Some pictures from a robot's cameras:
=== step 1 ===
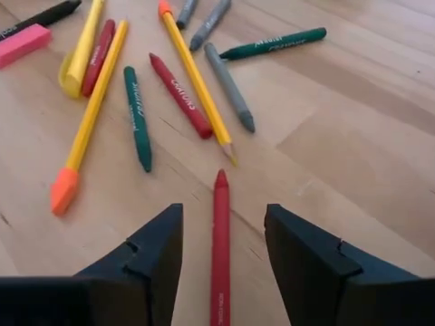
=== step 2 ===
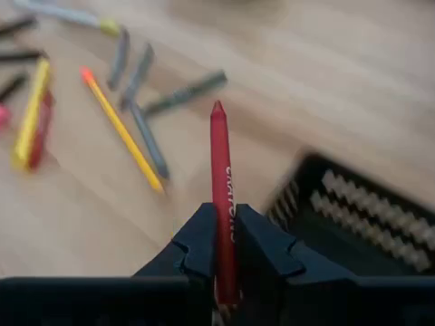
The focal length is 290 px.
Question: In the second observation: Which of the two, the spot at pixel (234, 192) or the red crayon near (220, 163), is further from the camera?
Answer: the spot at pixel (234, 192)

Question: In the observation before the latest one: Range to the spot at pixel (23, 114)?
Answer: 181 mm

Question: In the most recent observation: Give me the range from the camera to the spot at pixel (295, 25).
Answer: 327 mm

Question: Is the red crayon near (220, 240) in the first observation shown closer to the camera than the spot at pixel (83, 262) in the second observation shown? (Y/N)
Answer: Y

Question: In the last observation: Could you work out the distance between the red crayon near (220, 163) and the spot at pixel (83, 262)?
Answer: 158 mm

